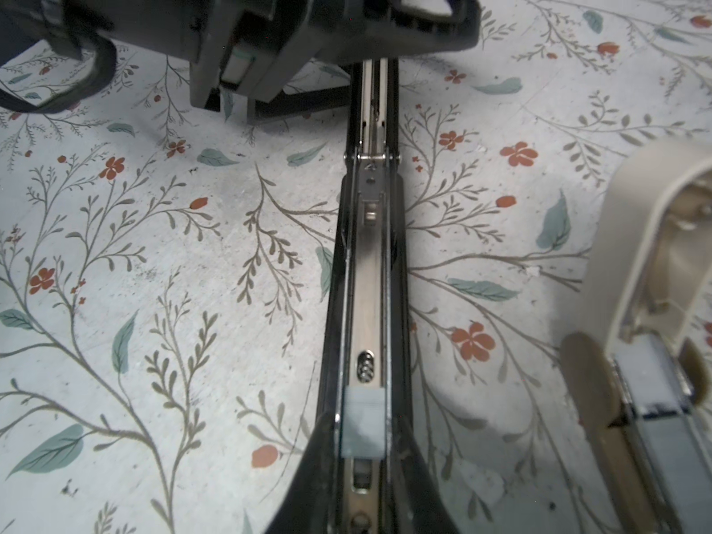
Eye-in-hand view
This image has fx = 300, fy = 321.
<question>Depth estimate for the spot at (36,99), please.
A. 262 millimeters
B. 553 millimeters
C. 1166 millimeters</question>
<answer>A</answer>
<question>Between the spot at (608,444) and the spot at (305,291), which is further from where the shot was taken?
A. the spot at (305,291)
B. the spot at (608,444)</question>
<answer>A</answer>
<question>In three-dimensional space, how far apart are the spot at (36,99) and the spot at (180,429)?
A. 143 millimeters
B. 315 millimeters</question>
<answer>B</answer>
